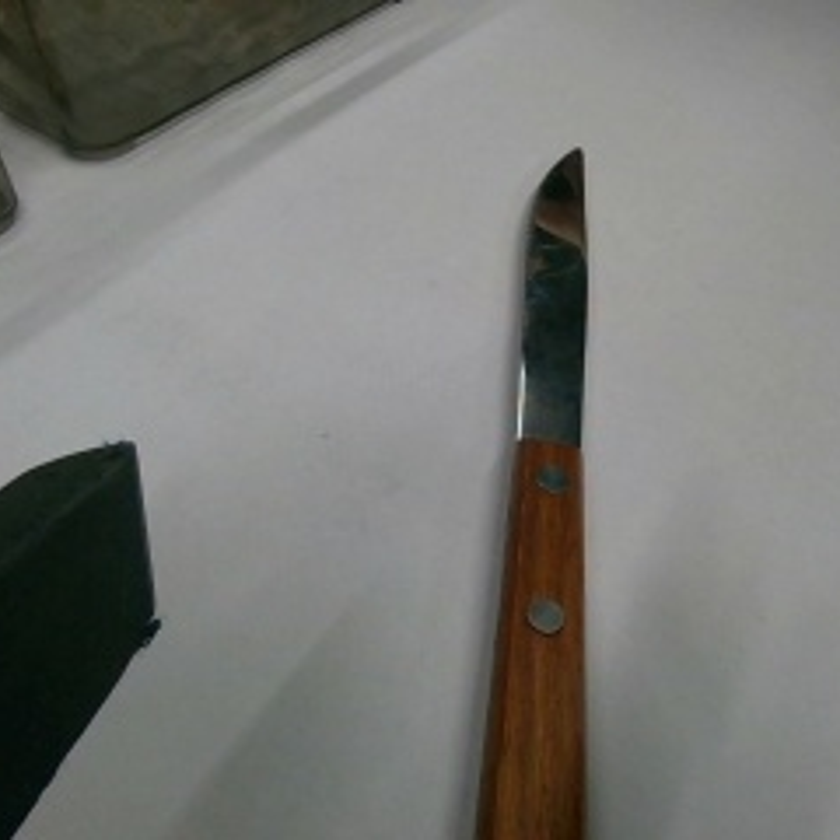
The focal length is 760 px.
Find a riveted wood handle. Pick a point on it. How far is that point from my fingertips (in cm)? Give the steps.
Where the fingertips would meet: pixel (516, 470), depth ≈ 11.4 cm
Riveted wood handle: pixel (519, 806), depth ≈ 10.8 cm
Forward = object depth - fingertip depth = 10.8 - 11.4 = -0.6 cm
Right of the fingertips ≈ 0.0 cm
Down from the fingertips ≈ 4.7 cm
Total distance = √(forward² + right² + down²) = √((-0.6)² + 0.0² + 4.7²) = 4.7 cm
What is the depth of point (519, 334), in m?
0.177
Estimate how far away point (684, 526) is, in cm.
15.0
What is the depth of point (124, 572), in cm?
8.0
